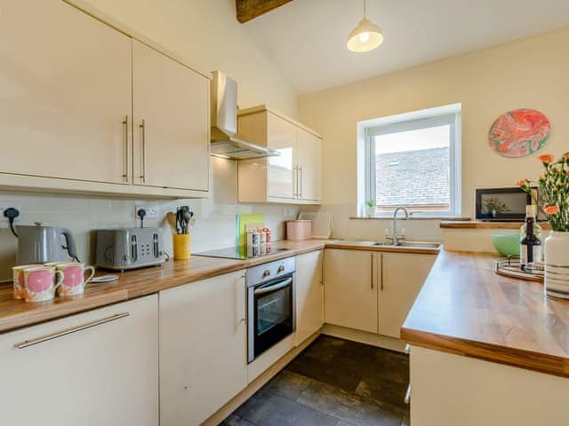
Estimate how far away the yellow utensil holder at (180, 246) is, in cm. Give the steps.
Endpoints: (181, 233), (181, 260)
Actual span ~ 17.4 cm
Span in pixels = 260 - 233 = 27 px
Focal length ~ 290 px
Distance = focal length * actual span / span in pixels = 290 * 17.4 / 27 = 186.9 cm
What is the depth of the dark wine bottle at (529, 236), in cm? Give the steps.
Endpoints: (530, 204), (530, 268)
Actual span ~ 30.1 cm
Span in pixels = 268 - 204 = 64 px
Distance = focal length * actual span / span in pixels = 290 * 30.1 / 64 = 136.4 cm
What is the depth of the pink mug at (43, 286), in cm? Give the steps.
Endpoints: (23, 278), (63, 278)
Actual span ~ 13.2 cm
Span in pixels = 63 - 23 = 40 px
Distance = focal length * actual span / span in pixels = 290 * 13.2 / 40 = 95.7 cm
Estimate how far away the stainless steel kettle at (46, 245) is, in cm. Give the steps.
Endpoints: (17, 245), (75, 241)
Actual span ~ 23.2 cm
Span in pixels = sqrt((75 - 17)**2 + (245 - 241)**2) = 58 px
Distance = focal length * actual span / span in pixels = 290 * 23.2 / 58 = 116.0 cm
